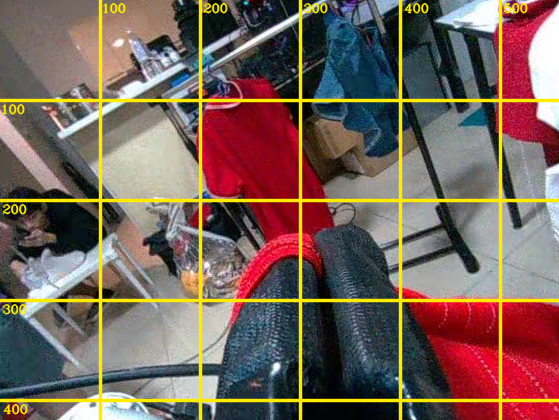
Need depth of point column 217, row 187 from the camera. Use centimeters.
119.3 centimetres.

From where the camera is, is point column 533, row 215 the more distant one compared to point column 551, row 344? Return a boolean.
True

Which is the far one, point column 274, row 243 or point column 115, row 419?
Point column 115, row 419.

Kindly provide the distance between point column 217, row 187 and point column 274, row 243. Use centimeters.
112.7 centimetres.

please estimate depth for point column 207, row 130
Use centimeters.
112.0 centimetres.

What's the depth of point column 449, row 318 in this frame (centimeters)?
10.1 centimetres.

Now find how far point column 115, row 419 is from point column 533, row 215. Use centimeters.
126.0 centimetres.

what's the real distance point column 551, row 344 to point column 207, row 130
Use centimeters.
108.8 centimetres.

